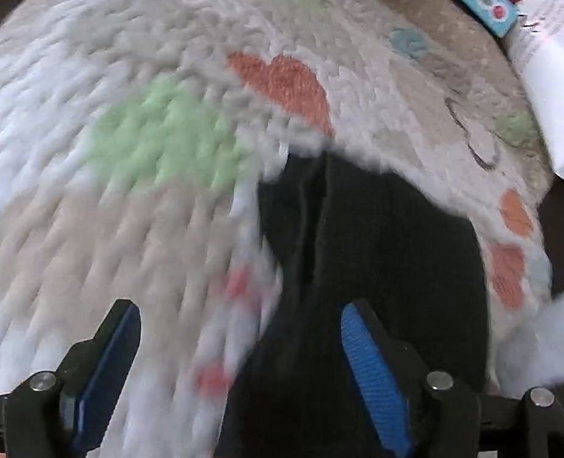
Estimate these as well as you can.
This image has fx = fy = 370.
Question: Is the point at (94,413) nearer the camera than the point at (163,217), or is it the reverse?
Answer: The point at (94,413), it seems.

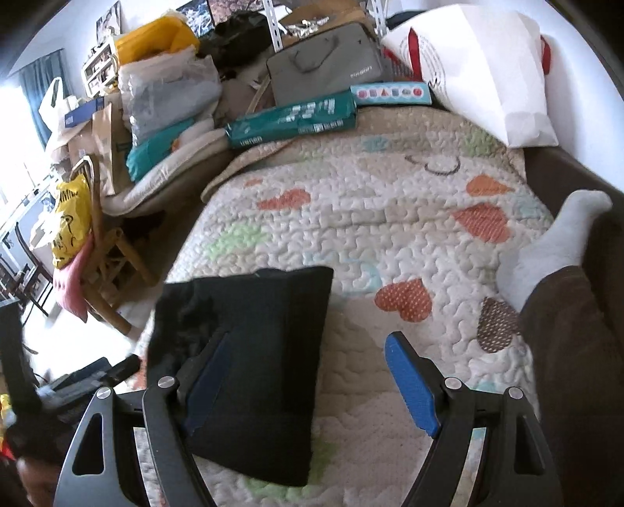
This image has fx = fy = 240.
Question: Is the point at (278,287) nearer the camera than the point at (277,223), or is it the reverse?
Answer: The point at (278,287), it seems.

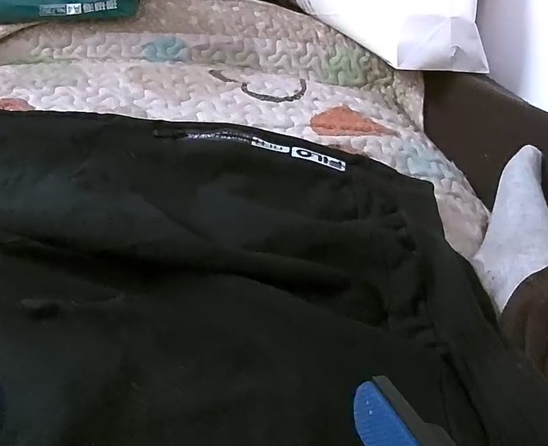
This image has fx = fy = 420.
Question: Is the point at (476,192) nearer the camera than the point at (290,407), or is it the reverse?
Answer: The point at (290,407), it seems.

